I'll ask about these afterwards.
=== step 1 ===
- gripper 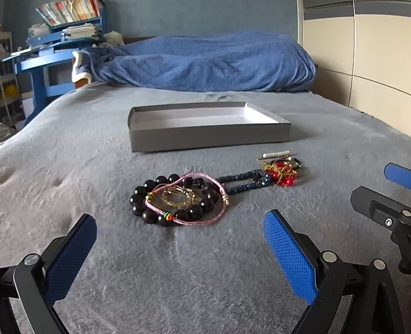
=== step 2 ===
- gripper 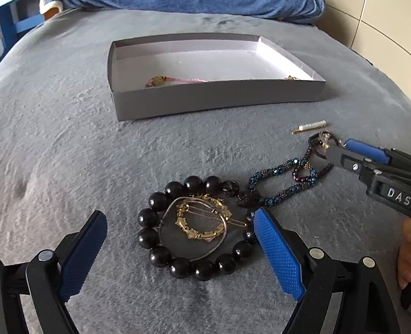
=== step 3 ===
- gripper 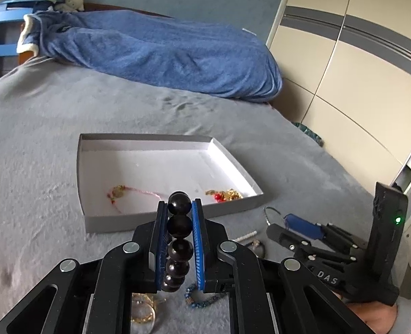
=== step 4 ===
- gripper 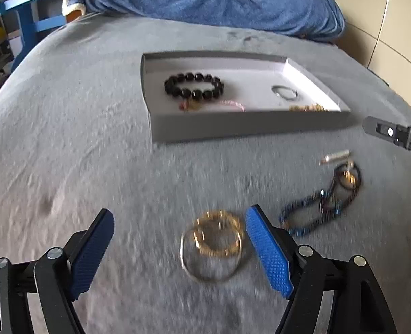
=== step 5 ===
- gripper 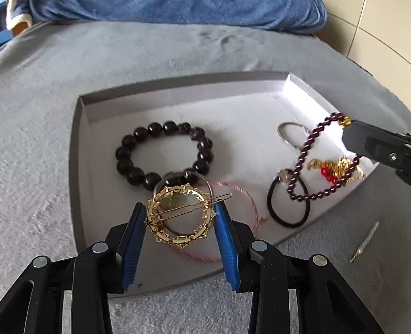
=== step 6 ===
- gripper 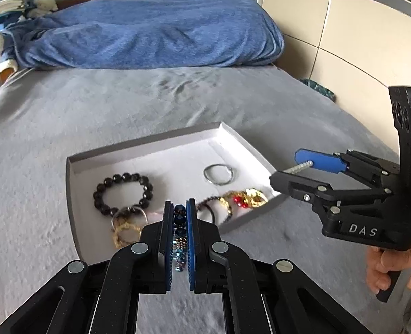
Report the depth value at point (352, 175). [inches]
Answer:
7.1 inches.
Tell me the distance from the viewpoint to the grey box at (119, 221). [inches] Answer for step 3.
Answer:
8.8 inches.
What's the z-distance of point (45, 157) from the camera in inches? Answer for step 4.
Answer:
6.8 inches.
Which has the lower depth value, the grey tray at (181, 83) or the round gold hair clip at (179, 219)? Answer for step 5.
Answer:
The round gold hair clip.
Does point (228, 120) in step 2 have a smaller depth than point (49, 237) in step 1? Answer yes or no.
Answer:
No.
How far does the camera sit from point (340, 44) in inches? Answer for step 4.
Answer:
48.4 inches.
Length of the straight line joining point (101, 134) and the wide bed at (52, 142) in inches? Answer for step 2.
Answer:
2.2 inches.
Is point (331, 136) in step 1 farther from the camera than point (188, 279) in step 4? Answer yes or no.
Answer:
Yes.
